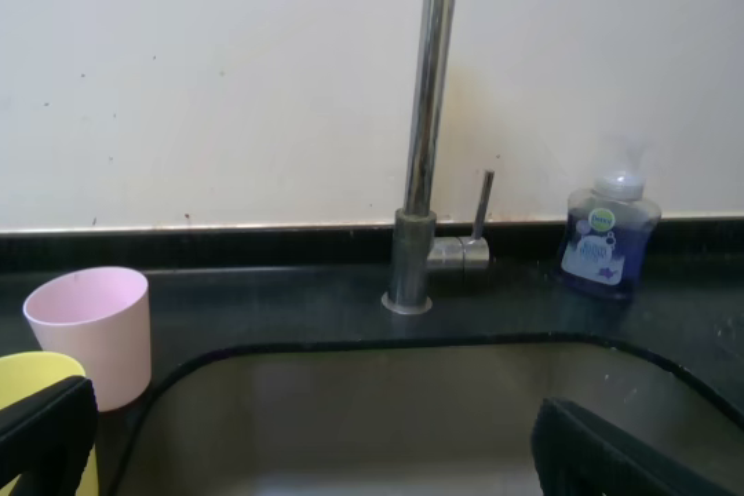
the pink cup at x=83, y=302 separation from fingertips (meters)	0.295
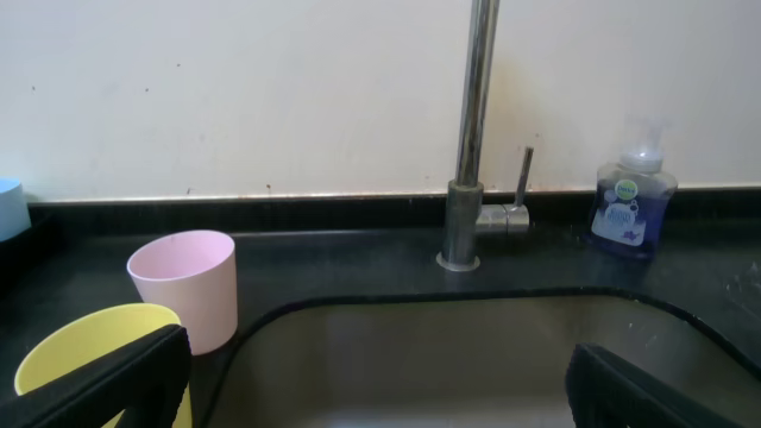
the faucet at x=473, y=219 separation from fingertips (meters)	0.338
